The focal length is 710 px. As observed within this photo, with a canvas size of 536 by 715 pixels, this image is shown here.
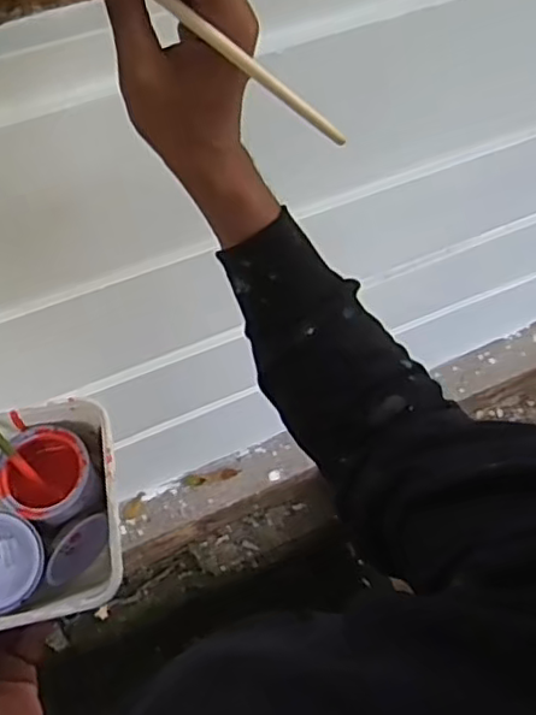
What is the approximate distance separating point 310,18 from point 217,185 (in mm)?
355

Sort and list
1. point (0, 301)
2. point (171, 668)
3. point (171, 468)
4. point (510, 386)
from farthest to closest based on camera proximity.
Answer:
point (510, 386), point (171, 468), point (0, 301), point (171, 668)

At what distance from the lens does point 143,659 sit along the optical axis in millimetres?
1701

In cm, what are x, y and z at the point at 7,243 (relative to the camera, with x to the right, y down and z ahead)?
(-28.9, -12.6, 76.9)

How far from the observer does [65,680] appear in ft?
5.476

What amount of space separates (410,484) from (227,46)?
0.252 m

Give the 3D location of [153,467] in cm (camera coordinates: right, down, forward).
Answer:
(-27.2, 26.1, 167.1)

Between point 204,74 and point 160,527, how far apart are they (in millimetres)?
1426

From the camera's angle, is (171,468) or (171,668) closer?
(171,668)

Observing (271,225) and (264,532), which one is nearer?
(271,225)

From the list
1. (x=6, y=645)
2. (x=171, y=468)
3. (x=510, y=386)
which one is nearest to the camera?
(x=6, y=645)

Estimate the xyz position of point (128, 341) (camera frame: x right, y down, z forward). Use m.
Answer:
(-0.174, -0.020, 0.873)

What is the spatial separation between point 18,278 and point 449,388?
4.284 ft

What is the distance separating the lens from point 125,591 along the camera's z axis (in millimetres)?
1750

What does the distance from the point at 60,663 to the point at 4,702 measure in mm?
1398

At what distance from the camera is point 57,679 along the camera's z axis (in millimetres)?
1665

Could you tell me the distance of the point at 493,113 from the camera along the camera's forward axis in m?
1.679

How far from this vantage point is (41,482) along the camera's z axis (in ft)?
1.407

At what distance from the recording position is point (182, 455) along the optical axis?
1690mm

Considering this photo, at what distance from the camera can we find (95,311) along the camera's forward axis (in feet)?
2.825

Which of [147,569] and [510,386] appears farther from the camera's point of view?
[510,386]

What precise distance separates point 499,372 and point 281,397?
155.2cm

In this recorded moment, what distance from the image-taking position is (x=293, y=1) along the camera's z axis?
685 millimetres
